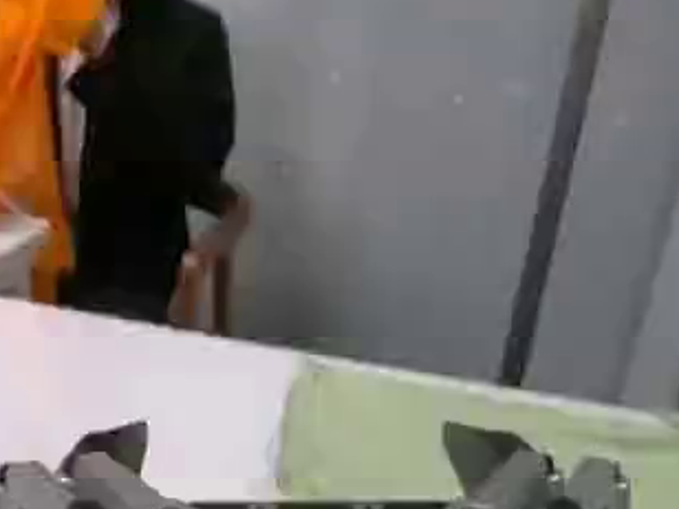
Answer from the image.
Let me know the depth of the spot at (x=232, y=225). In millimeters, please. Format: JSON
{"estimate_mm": 1369}
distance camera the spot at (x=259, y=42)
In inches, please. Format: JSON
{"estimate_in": 73.5}
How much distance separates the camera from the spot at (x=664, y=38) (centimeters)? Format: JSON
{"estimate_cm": 181.2}
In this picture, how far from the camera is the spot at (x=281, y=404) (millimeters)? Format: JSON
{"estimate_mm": 599}
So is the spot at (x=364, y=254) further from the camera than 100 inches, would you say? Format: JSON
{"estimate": false}
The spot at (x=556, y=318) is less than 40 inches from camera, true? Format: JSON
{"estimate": false}
